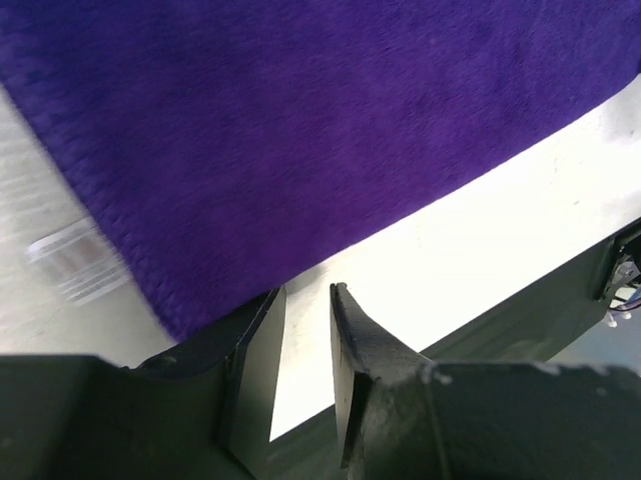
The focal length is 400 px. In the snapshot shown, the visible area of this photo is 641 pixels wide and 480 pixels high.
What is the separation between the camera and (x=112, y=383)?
3.6cm

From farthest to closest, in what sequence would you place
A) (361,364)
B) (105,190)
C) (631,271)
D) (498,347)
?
(631,271), (498,347), (105,190), (361,364)

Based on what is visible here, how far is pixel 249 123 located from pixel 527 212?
0.191 m

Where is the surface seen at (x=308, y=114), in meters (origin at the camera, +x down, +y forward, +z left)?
(-0.037, 0.113, 0.003)

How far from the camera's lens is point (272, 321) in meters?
0.118

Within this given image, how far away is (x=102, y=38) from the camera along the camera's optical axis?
8.4 centimetres

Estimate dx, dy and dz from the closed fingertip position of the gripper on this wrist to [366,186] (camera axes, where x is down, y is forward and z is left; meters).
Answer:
(-0.037, -0.016, -0.021)

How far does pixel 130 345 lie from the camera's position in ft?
0.428

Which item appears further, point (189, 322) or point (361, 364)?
point (189, 322)

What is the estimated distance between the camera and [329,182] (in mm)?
125

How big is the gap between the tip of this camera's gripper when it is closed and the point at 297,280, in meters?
0.010

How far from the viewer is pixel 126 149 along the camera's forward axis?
0.094m

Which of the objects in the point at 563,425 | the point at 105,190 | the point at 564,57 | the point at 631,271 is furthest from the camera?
the point at 631,271

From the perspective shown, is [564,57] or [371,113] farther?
[564,57]

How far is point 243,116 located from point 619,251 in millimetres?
370

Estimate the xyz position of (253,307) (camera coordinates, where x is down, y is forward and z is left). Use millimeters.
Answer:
(18, 111, 18)

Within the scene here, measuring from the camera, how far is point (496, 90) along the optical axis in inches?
5.94

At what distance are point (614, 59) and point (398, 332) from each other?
0.561 feet

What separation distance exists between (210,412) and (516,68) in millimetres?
163

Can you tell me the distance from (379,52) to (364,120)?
2.0 centimetres

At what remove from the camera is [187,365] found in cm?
7.1

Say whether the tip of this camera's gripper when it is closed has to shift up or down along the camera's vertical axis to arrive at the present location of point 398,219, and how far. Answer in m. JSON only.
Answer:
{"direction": "up", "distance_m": 0.027}

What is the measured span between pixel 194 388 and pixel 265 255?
7.6cm

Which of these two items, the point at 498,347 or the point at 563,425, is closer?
the point at 563,425

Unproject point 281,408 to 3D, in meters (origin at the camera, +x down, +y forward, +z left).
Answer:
(0.080, 0.192, 0.018)

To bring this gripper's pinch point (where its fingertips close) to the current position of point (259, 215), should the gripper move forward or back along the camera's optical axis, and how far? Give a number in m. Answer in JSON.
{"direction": "back", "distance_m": 0.032}

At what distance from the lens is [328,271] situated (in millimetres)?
166
